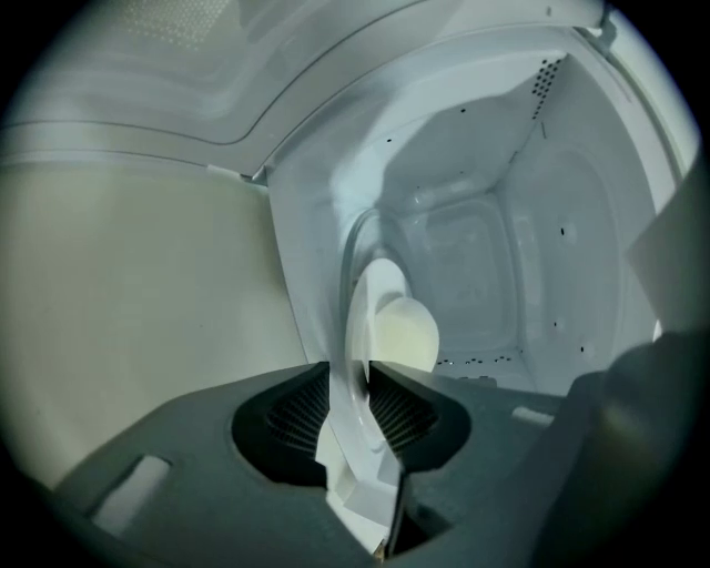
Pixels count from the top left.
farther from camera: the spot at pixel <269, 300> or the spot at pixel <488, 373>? The spot at pixel <488, 373>.
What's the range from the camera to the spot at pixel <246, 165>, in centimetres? 9.0 centimeters.
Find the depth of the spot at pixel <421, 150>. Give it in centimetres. 13.4 centimeters.
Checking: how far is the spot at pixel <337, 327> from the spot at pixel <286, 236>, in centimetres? 7.1 centimeters.
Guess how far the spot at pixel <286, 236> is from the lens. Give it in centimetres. 10.8 centimeters.
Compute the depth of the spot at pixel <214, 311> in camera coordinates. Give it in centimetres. 9.1 centimeters.
